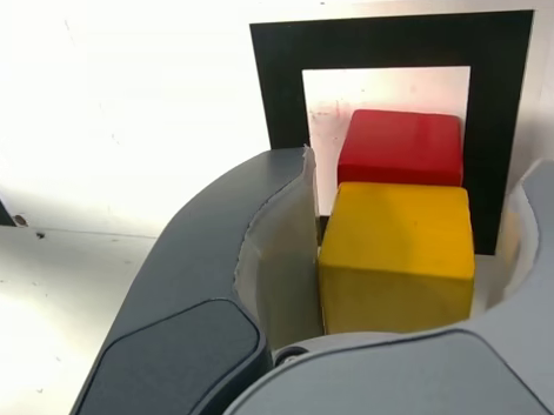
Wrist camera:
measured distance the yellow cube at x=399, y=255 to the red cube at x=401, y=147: 4.9cm
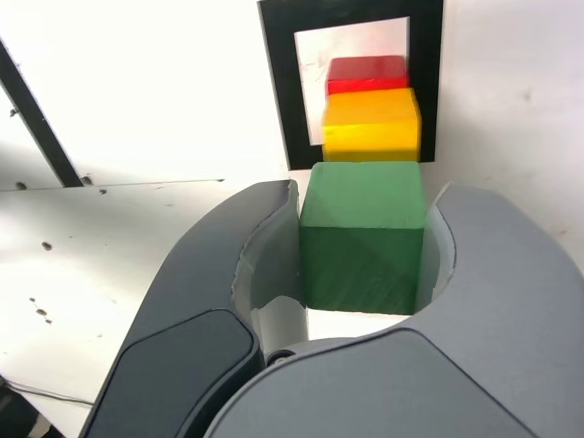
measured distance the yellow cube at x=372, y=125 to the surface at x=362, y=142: 0.8cm
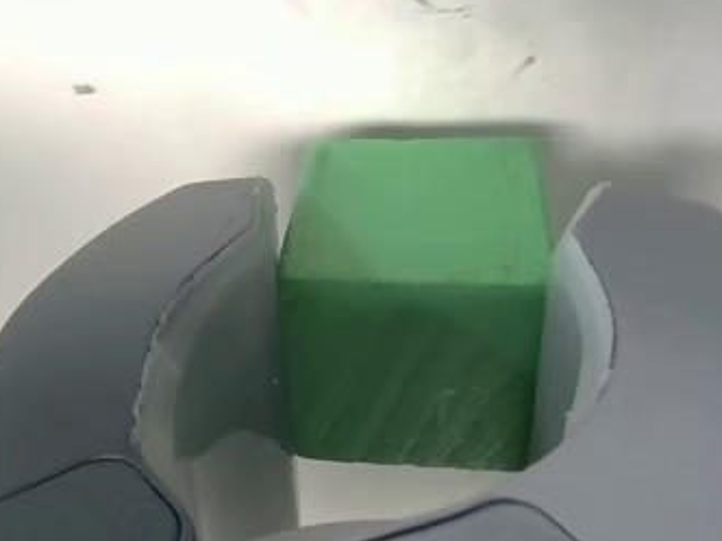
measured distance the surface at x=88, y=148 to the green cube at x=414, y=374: 9.8cm
